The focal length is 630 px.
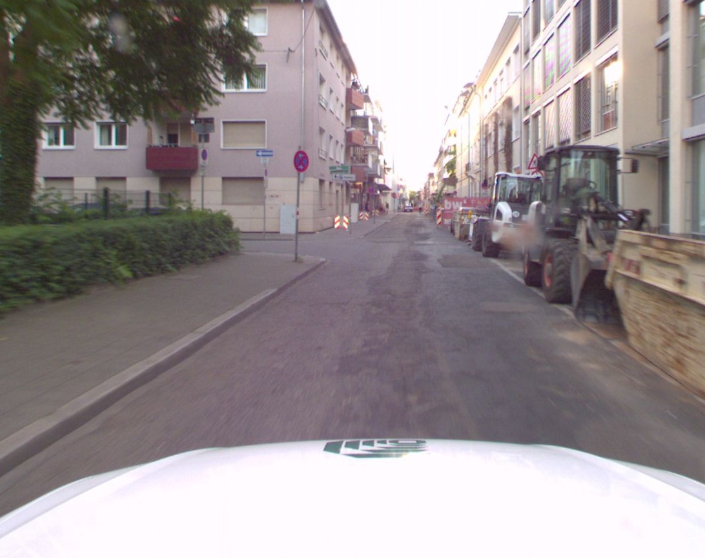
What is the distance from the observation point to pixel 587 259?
817cm

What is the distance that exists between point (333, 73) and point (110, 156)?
1390cm

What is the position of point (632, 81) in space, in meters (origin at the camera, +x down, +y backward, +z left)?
(-6.13, -18.91, -8.84)

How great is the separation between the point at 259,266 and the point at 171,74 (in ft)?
15.6

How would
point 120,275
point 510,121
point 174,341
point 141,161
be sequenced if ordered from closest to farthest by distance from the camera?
1. point 174,341
2. point 120,275
3. point 141,161
4. point 510,121

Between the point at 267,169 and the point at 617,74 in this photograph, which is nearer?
the point at 617,74

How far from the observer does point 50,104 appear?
54.7 feet

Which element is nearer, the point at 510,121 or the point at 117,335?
the point at 117,335

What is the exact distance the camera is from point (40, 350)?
624cm

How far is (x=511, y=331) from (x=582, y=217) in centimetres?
411

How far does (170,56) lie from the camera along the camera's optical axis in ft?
45.5

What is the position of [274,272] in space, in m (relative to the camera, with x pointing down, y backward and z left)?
(-0.18, -12.91, 1.57)

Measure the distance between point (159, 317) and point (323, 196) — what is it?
27.5 m

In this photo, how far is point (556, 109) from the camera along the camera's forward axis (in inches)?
1107

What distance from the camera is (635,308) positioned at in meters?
6.55

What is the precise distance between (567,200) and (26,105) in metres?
10.5

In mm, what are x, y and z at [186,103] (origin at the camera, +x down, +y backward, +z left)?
(-4332, -15247, 4112)

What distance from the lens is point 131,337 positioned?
691 cm

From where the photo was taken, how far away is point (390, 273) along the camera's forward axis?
1303 centimetres

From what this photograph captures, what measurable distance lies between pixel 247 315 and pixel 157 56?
9.85 m

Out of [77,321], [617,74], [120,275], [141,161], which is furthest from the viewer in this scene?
[141,161]

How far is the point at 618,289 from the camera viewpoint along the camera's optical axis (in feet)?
23.6
